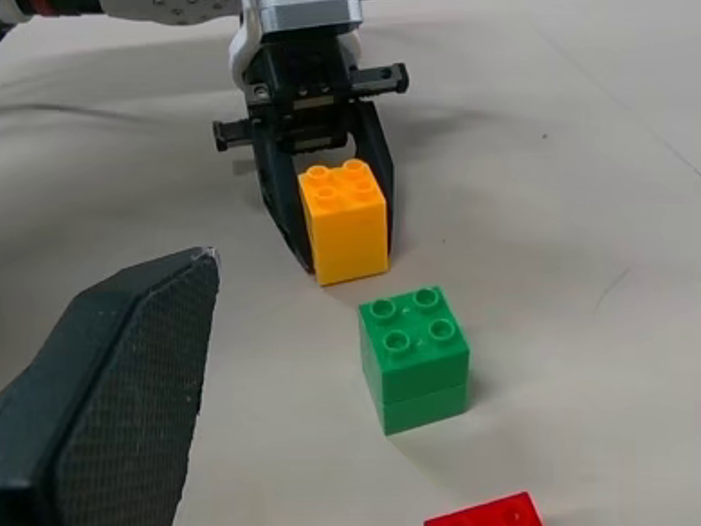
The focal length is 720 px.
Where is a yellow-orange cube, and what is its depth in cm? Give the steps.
Location: (343, 200)
Endpoints: (338, 169), (358, 279)
Size in the image = √((358 − 338)² + (279 − 169)²) = 112 px
True size ≈ 4.8 cm
Depth = focal length × true size / size in the image = 720 × 4.8 / 112 = 30.9 cm
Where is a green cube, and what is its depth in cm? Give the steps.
Location: (415, 350)
Endpoints: (400, 296), (424, 395)
Size in the image = √((424 − 400)² + (395 − 296)²) = 102 px
True size ≈ 3.3 cm
Depth = focal length × true size / size in the image = 720 × 3.3 / 102 = 23.3 cm
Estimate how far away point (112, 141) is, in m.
0.385
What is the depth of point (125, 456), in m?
0.069
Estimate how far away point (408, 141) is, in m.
0.384
